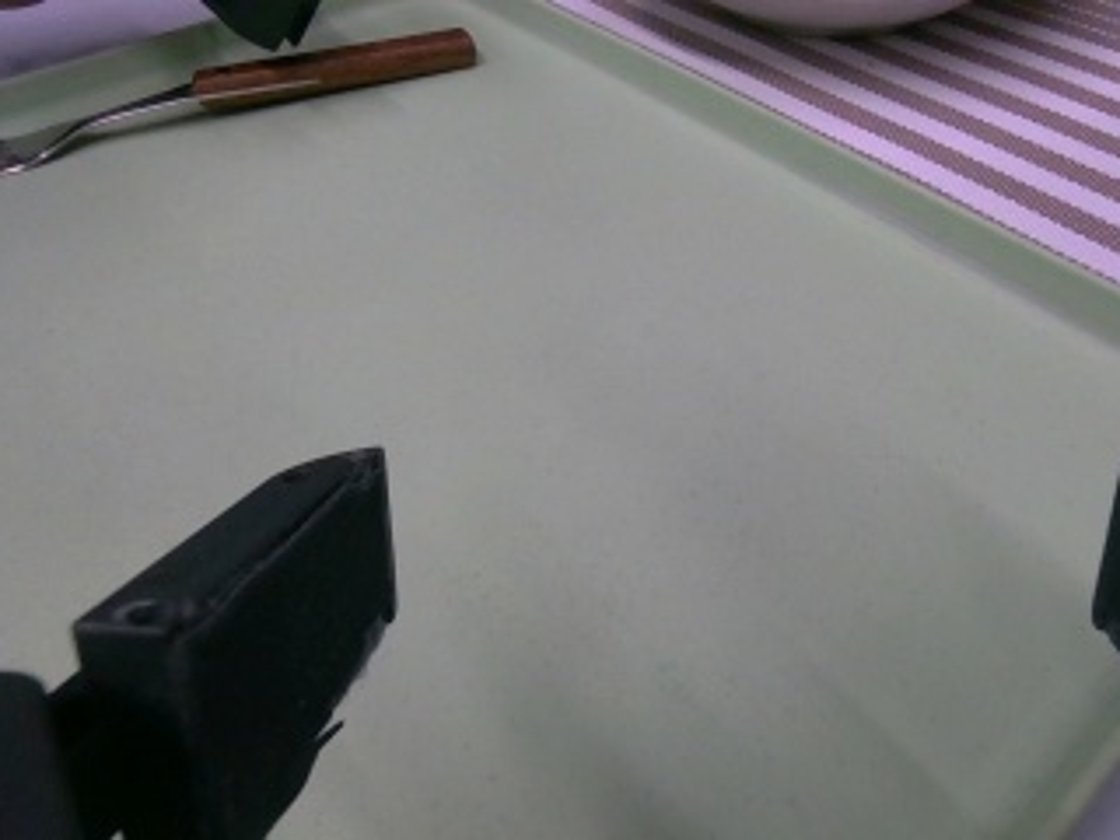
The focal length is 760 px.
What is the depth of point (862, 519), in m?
0.15
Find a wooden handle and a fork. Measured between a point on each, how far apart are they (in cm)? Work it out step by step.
Wooden handle: at (295, 78), depth ≈ 27.3 cm
Fork: at (243, 85), depth ≈ 26.8 cm
Gap in the image plane ≈ 1.7 cm
Depth gap = 27.3 − 26.8 = 0.5 cm
Straight-line distance = √(gap in the image plane² + depth gap²) = √(1.7² + 0.5²) = 1.8 cm
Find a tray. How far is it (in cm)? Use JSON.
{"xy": [757, 411], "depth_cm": 17.4}
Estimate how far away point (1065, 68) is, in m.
0.28
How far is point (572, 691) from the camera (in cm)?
13.3
